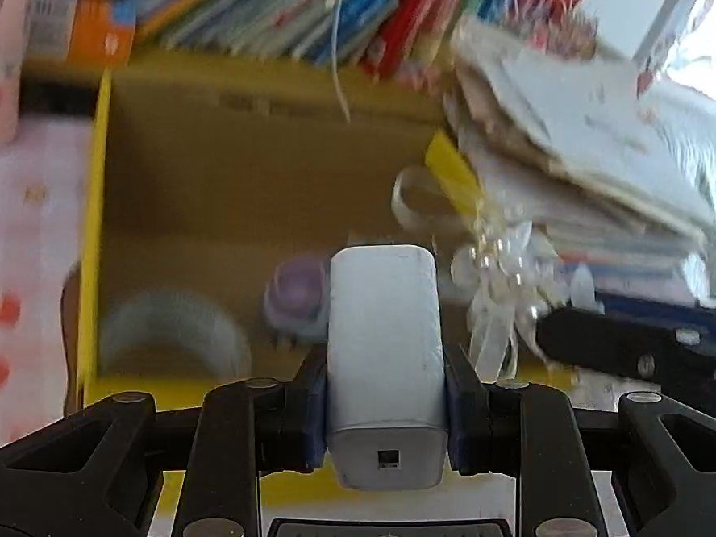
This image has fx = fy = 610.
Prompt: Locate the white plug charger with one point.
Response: (385, 365)

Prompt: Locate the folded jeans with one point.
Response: Folded jeans not found.

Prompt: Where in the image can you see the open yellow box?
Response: (94, 236)

